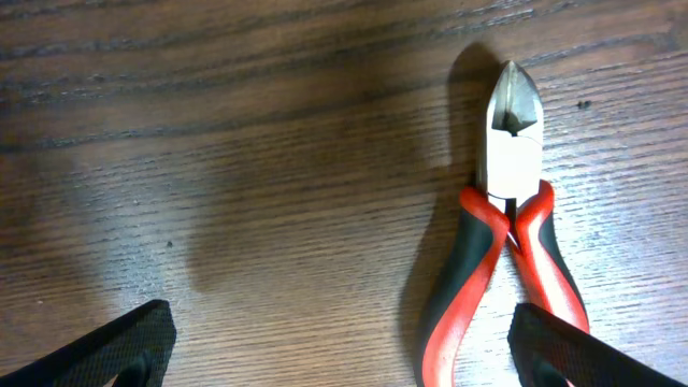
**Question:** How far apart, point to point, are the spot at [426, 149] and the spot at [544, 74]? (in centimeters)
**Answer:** 3.2

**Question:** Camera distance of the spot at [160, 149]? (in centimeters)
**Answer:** 8.7

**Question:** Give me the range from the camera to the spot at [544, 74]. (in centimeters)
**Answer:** 8.0

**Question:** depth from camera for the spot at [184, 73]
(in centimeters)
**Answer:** 8.0

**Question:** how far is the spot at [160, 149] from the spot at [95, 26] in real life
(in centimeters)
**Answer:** 2.9

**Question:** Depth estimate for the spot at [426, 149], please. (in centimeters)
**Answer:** 8.7

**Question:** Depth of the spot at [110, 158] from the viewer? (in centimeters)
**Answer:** 8.8

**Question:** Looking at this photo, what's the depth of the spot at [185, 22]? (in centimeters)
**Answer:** 7.5

